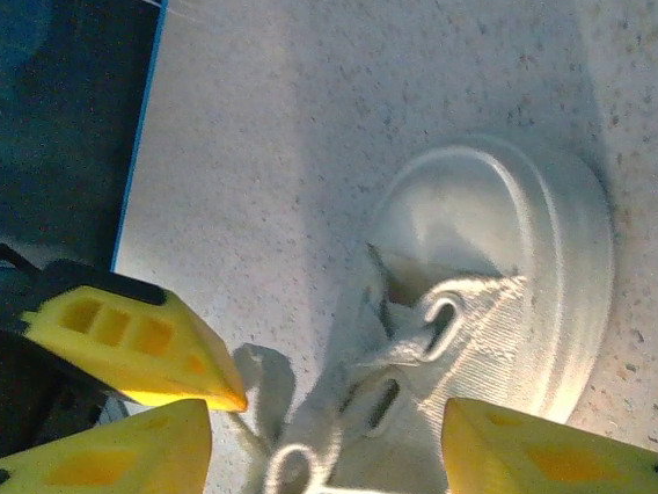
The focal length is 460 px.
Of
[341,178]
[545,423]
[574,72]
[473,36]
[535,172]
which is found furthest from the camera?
[341,178]

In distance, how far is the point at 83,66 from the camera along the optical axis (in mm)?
600

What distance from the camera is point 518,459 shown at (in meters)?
0.07

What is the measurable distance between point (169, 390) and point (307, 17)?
28.2 centimetres

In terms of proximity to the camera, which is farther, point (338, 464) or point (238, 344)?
point (238, 344)

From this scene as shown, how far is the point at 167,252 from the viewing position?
0.48 metres

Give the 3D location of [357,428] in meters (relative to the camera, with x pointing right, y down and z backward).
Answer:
(0.009, 0.059, -0.148)

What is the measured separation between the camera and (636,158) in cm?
15.4

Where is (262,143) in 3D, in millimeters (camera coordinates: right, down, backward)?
(-52, -80, -350)

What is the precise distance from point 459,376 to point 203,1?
1.604 feet

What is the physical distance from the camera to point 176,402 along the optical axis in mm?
85

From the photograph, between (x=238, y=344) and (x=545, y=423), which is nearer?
(x=545, y=423)

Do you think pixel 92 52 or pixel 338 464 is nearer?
pixel 338 464

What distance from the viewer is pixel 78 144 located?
2.039 feet

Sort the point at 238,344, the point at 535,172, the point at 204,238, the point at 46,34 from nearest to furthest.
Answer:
the point at 535,172, the point at 238,344, the point at 204,238, the point at 46,34

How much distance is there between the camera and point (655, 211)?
149 millimetres

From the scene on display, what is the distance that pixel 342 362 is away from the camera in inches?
6.57

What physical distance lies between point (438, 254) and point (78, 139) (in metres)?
0.63

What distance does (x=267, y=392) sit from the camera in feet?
0.50

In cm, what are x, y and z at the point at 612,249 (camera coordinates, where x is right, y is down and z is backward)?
(9.1, 0.1, -14.7)

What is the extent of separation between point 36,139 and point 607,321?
2.209 feet

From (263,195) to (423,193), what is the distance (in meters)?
0.20

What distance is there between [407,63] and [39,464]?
0.770 ft
